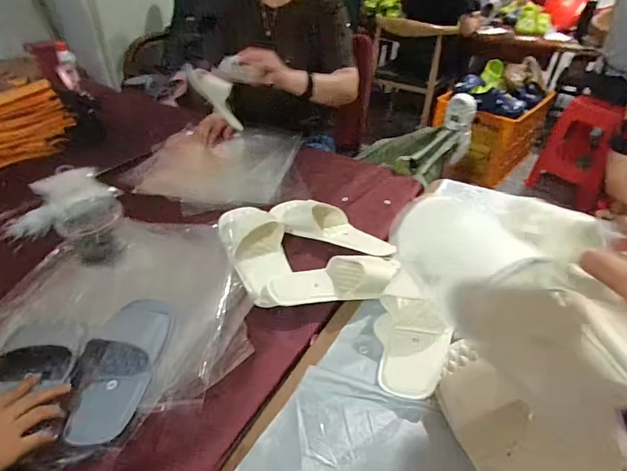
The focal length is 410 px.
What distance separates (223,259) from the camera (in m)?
0.790

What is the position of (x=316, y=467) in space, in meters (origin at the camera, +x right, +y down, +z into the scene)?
(0.004, 0.286, 0.501)

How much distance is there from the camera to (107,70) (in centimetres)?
222.6

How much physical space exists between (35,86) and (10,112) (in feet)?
0.468

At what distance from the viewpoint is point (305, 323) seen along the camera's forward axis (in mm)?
673

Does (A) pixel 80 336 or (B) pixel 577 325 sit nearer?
(B) pixel 577 325

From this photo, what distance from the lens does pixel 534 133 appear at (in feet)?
8.015

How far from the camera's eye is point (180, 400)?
0.545 meters

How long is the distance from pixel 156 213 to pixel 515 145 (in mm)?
1961

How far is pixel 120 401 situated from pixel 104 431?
0.041 metres

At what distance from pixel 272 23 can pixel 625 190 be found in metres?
1.068

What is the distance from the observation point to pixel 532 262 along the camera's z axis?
412mm

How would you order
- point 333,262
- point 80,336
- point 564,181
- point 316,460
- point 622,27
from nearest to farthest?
1. point 316,460
2. point 80,336
3. point 333,262
4. point 622,27
5. point 564,181

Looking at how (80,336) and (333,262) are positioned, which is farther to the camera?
(333,262)

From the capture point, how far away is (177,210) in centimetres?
87.8

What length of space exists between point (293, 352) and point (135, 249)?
1.251 feet

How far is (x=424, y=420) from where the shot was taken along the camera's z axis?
1.767ft

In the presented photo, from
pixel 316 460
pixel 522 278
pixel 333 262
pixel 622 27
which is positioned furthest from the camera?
pixel 622 27

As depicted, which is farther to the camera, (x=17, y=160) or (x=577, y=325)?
(x=17, y=160)

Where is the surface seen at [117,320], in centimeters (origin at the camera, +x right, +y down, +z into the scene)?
(-31.3, 13.6, 65.2)

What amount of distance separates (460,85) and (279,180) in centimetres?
169.6

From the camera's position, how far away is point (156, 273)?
75.8 cm

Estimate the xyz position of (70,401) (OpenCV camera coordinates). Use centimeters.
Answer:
(-31.7, 21.7, 53.0)
